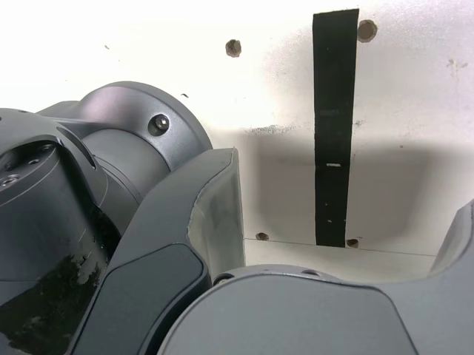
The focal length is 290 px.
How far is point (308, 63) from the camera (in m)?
0.145
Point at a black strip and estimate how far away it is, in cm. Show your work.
Location: (333, 125)
Edge pixels: (314, 126), (351, 128)
Size in the image = √((351 - 314)² + (128 - 126)²) = 37 px
Real size ≈ 2.0 cm
Depth = focal length × real size / size in the image = 290 × 2.0 / 37 = 15.7 cm
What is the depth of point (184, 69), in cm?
16.4
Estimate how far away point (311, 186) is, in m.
0.185
